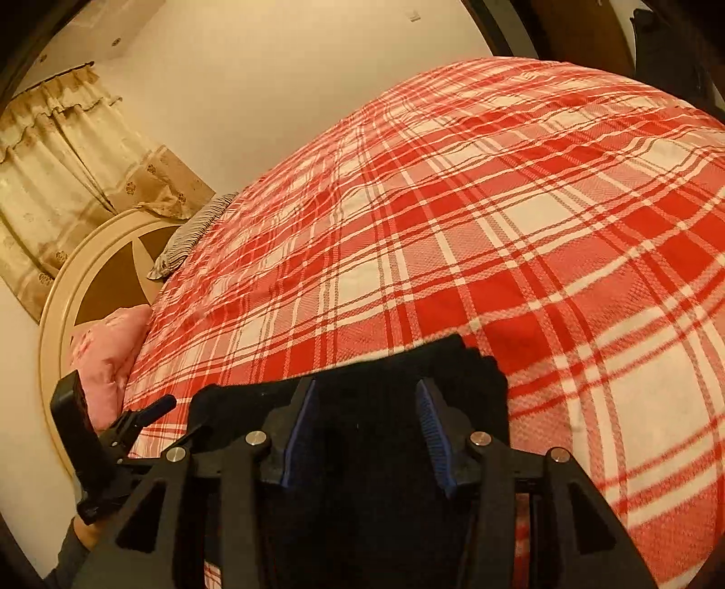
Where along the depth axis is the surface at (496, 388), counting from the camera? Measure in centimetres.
12.0 cm.

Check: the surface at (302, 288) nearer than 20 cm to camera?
No.

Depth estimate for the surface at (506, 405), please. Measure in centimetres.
11.3 cm.

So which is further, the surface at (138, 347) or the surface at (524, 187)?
The surface at (138, 347).

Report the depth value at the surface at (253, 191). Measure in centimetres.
108.4 cm.

